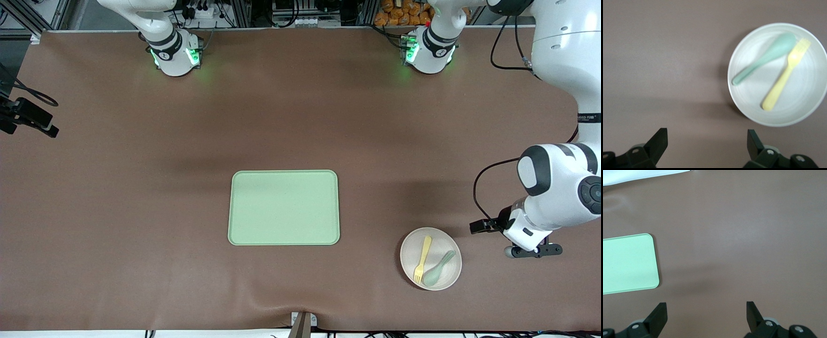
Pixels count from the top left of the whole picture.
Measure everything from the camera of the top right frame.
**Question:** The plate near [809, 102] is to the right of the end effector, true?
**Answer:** Yes

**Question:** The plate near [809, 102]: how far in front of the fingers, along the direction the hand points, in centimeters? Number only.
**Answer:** 11.8

